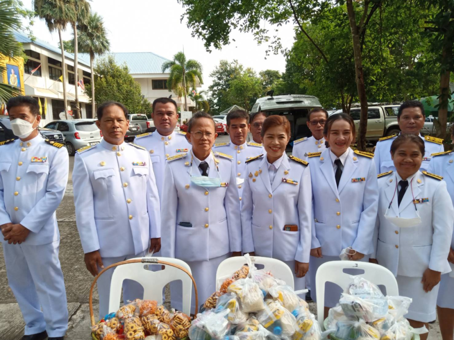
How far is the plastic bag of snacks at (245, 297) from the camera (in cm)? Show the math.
Edges: (237, 280), (260, 310)
Physical span ≈ 15.5 cm
Span in the image = √((260 − 237)² + (310 − 280)²) = 38 px
Focal length ≈ 330 px
Distance from the camera = focal length × physical span ÷ span in the image = 330 × 15.5 ÷ 38 = 134.6 cm
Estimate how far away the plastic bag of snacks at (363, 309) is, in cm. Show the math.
Edges: (339, 304), (387, 310)
Physical span ≈ 20.0 cm
Span in the image = √((387 − 339)² + (310 − 304)²) = 48 px
Distance from the camera = focal length × physical span ÷ span in the image = 330 × 20.0 ÷ 48 = 137.5 cm
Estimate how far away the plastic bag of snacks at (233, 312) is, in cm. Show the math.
Edges: (222, 295), (240, 323)
Physical span ≈ 13.7 cm
Span in the image = √((240 − 222)² + (323 − 295)²) = 33 px
Distance from the camera = focal length × physical span ÷ span in the image = 330 × 13.7 ÷ 33 = 137.0 cm
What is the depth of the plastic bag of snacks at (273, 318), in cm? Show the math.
Edges: (264, 302), (295, 329)
Physical span ≈ 16.5 cm
Span in the image = √((295 − 264)² + (329 − 302)²) = 41 px
Distance from the camera = focal length × physical span ÷ span in the image = 330 × 16.5 ÷ 41 = 132.8 cm
